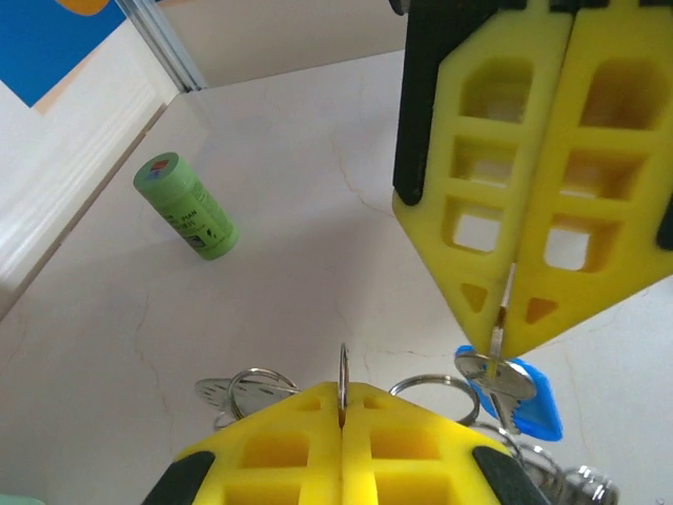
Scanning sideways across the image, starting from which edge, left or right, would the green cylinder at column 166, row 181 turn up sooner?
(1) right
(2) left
2
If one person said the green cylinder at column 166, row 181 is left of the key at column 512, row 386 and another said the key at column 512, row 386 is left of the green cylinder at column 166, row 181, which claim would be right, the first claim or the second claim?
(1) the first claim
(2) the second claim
1
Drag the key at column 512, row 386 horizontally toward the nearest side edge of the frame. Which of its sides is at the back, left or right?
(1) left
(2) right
1
